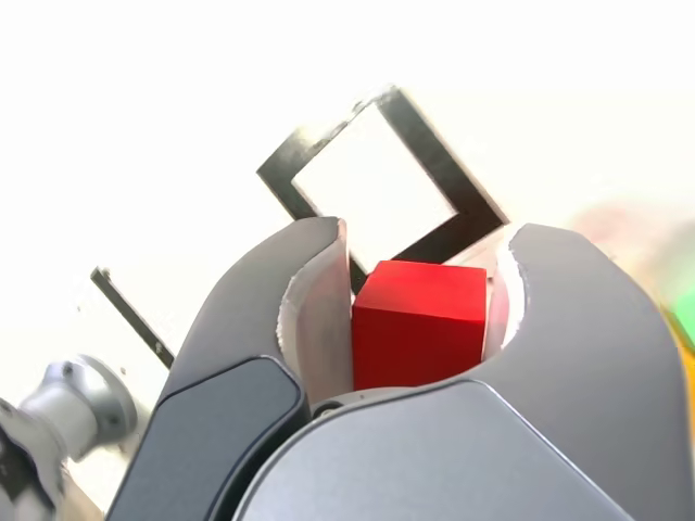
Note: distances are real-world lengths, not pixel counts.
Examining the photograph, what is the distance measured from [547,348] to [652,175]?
16.0cm

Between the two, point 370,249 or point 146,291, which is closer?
point 370,249

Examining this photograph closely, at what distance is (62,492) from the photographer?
1.139 ft

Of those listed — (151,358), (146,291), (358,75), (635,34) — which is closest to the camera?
(635,34)

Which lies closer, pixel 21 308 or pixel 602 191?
pixel 602 191

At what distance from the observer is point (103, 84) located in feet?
0.885

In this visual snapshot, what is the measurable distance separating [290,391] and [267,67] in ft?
0.666

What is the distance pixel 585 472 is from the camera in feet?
0.164

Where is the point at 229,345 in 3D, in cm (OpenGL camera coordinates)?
(-2.1, -1.5, -7.6)

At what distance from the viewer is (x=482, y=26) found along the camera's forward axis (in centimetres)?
18.3

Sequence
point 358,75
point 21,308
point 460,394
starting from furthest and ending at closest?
point 21,308
point 358,75
point 460,394

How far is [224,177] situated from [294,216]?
5.2 centimetres

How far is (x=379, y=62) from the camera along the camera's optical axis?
20.3cm

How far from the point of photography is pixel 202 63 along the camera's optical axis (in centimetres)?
23.8

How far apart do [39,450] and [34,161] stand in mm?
229

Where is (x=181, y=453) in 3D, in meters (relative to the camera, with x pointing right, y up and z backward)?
(-0.023, -0.028, -0.061)

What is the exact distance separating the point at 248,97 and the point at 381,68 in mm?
78

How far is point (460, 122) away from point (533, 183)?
0.147 ft

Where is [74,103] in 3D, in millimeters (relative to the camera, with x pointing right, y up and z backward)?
(-183, 107, -285)

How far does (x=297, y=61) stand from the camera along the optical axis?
0.715ft

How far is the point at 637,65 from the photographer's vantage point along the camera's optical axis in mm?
168

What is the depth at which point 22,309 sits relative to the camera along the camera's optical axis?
15.87 inches
